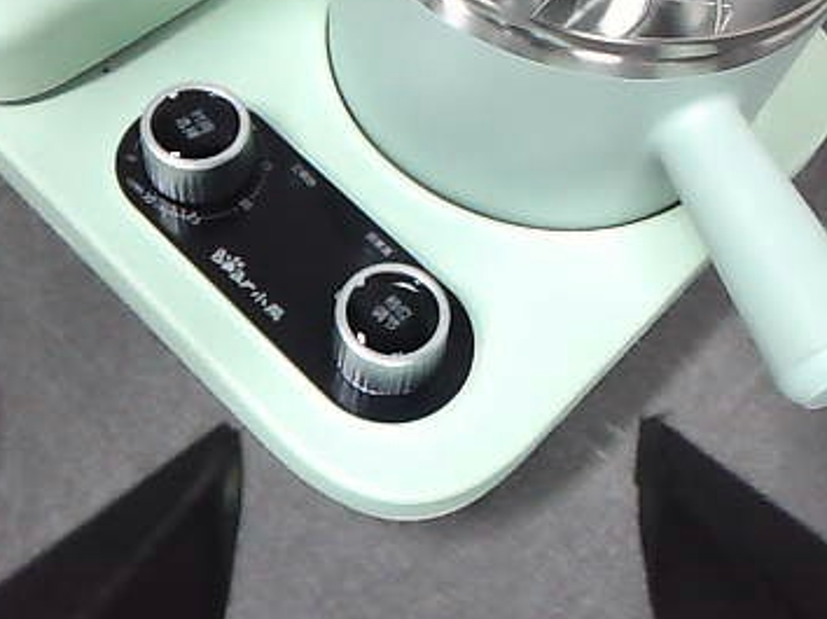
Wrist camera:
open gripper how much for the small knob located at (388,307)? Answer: 0.031 meters.
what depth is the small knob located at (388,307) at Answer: 0.299 meters.
